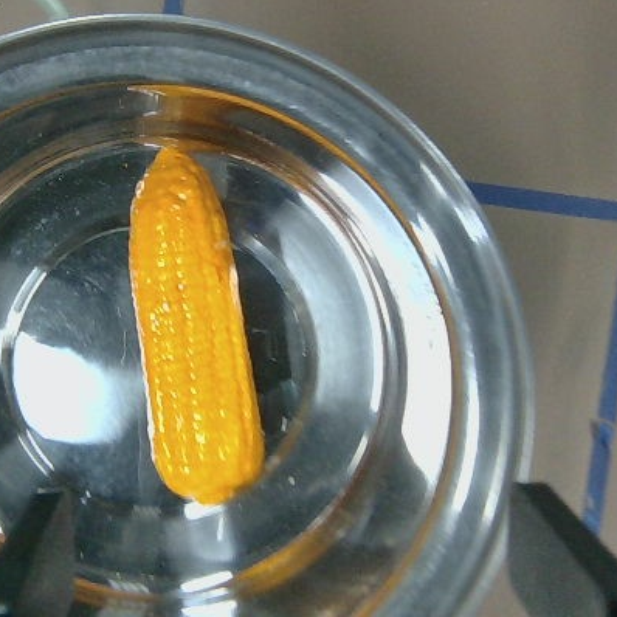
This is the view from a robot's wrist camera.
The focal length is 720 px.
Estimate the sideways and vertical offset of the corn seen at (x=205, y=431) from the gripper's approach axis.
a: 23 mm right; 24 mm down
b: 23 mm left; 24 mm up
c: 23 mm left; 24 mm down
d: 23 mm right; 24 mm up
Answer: c
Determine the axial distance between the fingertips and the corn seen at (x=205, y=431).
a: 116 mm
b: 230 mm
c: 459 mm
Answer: a
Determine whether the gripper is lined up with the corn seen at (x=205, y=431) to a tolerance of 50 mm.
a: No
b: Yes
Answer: b
